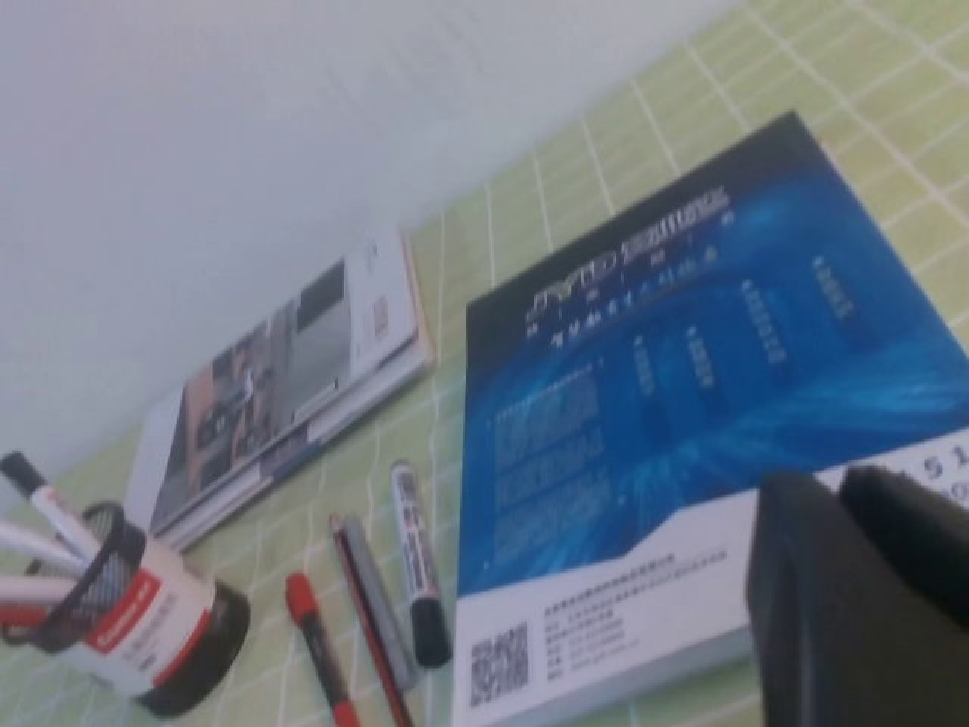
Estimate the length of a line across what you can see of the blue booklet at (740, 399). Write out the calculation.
True size ~ 20.9 cm
Opposite edges: (459, 569), (921, 291)
Apparent size = sqrt((921 - 459)**2 + (569 - 291)**2) = 539 px
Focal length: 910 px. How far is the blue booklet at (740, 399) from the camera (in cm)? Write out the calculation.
Depth = focal length * true size / apparent size = 910 * 20.9 / 539 = 35.3 cm
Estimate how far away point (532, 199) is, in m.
0.654
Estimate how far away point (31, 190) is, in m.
0.749
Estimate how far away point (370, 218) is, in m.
0.754
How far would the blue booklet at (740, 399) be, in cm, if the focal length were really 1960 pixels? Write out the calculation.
Depth = focal length * true size / apparent size = 1960 * 20.9 / 539 = 76.0 cm
